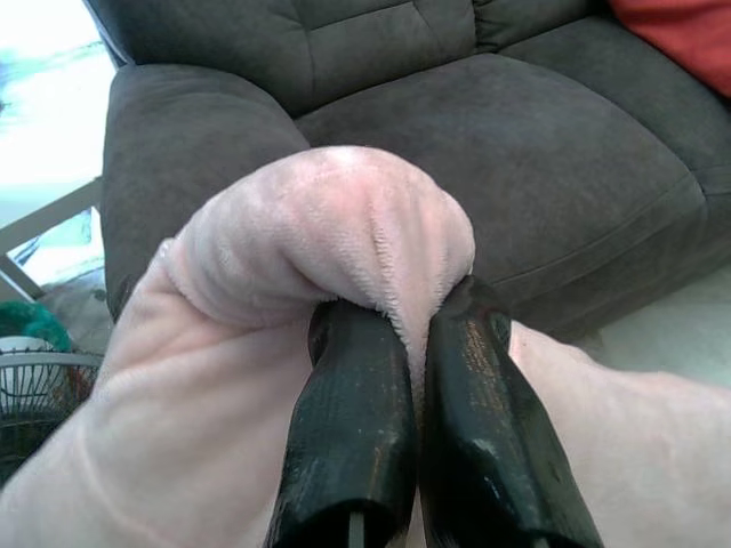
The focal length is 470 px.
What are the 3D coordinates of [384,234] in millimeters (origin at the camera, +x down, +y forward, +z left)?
(-6, 74, -3)

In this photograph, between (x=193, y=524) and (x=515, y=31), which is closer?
(x=193, y=524)

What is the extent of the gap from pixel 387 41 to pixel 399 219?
884 mm

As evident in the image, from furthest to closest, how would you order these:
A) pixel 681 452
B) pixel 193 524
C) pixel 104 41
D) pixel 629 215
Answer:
pixel 104 41 → pixel 629 215 → pixel 681 452 → pixel 193 524

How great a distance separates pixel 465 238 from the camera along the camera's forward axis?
91mm

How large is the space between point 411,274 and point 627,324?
40.57 inches

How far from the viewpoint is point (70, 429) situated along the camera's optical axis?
0.427 feet

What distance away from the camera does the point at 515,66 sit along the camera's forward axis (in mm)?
853

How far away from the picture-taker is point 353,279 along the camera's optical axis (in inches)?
2.90

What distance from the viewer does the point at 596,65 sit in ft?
2.710

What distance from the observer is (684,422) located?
162mm

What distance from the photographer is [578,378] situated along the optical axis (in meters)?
0.154

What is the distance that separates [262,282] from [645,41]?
1004mm

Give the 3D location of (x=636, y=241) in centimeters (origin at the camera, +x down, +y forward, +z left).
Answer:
(-4.0, 63.6, -37.0)

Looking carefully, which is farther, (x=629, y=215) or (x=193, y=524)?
(x=629, y=215)

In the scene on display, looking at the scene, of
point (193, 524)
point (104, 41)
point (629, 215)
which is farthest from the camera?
point (104, 41)

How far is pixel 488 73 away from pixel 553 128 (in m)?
0.223

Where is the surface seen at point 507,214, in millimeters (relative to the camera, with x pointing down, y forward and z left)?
(-71, 585, -176)

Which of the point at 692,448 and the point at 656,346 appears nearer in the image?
the point at 692,448

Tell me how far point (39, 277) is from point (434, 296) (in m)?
1.481

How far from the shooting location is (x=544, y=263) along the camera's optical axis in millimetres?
582

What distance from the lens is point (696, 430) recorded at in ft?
0.530
